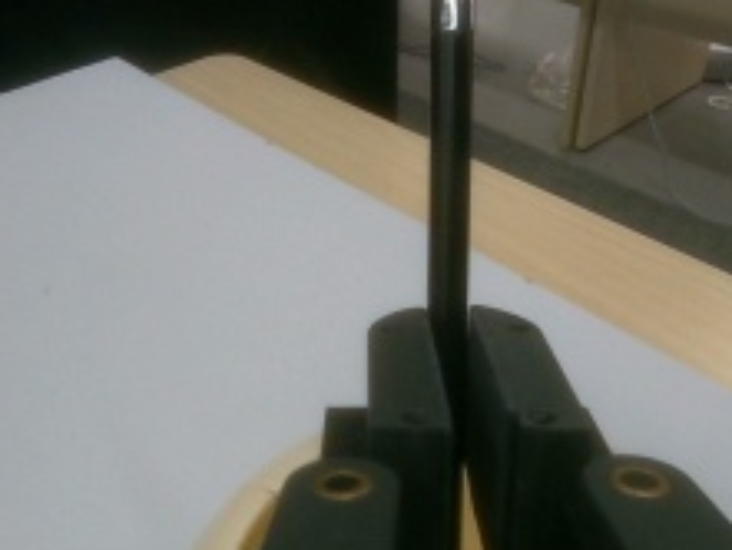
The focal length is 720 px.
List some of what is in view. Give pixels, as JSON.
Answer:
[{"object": "stick", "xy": [448, 157]}]

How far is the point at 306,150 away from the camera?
48.8 centimetres

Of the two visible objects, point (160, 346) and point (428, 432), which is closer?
point (428, 432)

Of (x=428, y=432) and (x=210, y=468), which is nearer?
(x=428, y=432)

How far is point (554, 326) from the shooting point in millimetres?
314

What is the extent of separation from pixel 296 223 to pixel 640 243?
188mm

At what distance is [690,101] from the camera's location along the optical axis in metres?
2.025

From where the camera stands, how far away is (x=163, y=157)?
44.5cm

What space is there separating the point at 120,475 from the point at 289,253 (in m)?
0.143

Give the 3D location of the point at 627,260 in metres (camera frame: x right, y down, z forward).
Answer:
(0.140, -0.008, 0.383)

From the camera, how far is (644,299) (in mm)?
356

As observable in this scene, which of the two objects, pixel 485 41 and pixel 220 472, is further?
pixel 485 41

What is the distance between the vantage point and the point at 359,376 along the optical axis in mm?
296

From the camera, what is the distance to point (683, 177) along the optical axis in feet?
5.663

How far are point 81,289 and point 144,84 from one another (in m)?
0.232

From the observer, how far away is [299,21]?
1.253 m

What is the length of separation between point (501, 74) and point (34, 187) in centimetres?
196.1

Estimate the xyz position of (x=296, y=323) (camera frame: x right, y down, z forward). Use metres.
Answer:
(-0.031, 0.022, 0.323)
